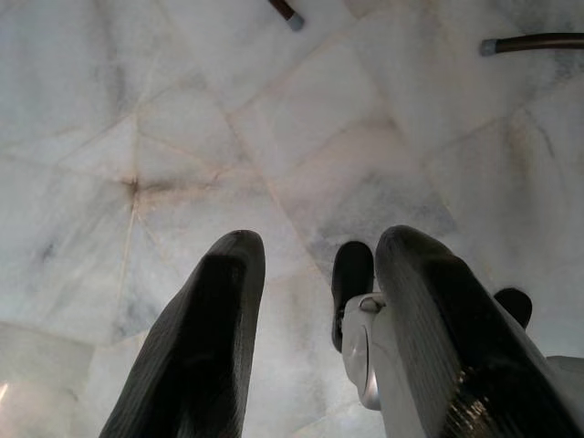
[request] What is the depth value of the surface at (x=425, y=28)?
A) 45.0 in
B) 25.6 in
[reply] B
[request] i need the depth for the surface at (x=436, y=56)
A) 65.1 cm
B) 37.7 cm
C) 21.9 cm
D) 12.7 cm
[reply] A
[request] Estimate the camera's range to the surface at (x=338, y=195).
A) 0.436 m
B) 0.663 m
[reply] B
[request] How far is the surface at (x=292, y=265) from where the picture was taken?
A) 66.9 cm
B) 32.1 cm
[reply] A
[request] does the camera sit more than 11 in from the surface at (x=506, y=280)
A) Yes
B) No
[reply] A
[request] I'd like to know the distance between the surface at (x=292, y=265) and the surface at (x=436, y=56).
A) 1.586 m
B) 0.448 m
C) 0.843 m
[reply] B
